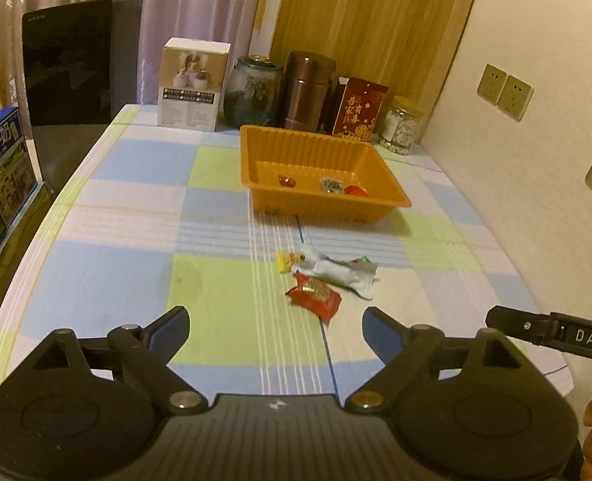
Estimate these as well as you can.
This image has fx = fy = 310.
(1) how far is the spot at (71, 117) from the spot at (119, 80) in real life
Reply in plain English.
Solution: The distance is about 18.4 centimeters.
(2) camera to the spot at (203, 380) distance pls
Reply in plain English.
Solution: About 26.5 centimeters.
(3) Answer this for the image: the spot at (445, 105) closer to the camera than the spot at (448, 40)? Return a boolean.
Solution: False
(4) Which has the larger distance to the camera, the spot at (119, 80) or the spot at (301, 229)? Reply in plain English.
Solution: The spot at (119, 80) is further.
